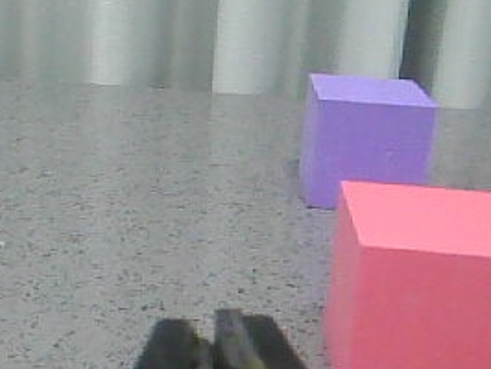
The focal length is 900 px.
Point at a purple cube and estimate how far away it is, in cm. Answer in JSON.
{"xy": [366, 124], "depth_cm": 46.5}
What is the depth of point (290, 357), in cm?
10.6
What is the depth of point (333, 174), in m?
0.476
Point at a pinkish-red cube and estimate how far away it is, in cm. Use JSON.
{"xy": [440, 268], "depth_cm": 28.1}
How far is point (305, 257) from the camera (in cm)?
41.6
